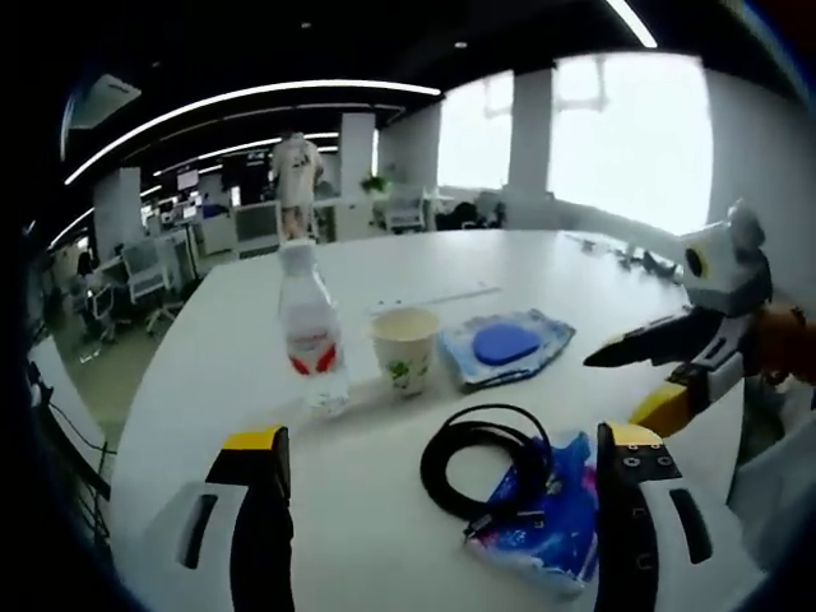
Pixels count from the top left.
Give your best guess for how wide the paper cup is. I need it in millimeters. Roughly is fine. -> 58 millimetres
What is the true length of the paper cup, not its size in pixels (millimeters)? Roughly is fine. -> 98 millimetres
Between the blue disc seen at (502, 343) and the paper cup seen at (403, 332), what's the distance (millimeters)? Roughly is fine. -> 156 millimetres
